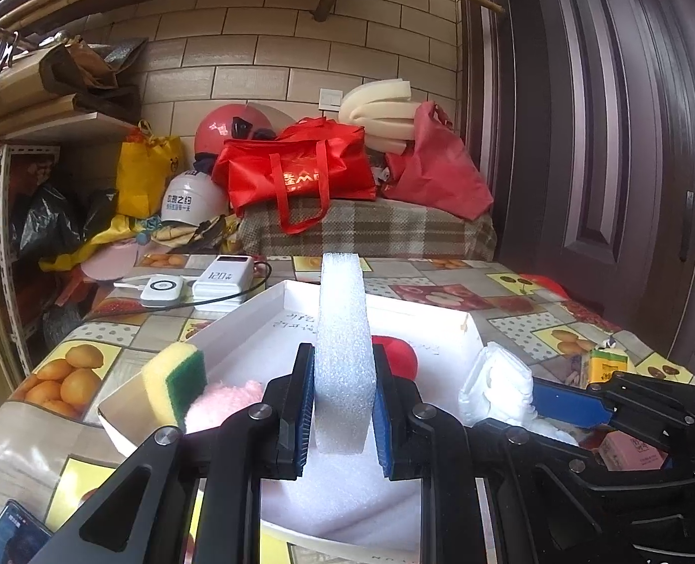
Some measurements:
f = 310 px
Are the camera and the spot at (134,236) less than 40 cm apart? Write 1 for yes and 0 for no.
0

Does this frame include the white charger? Write 1 for yes and 0 for no.
1

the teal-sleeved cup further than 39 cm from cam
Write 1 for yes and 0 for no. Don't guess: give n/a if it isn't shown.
n/a

Point to a white foam block, then give the depth in cm. Don't guess: give n/a if it isn't shown.
(343,349), 10.6 cm

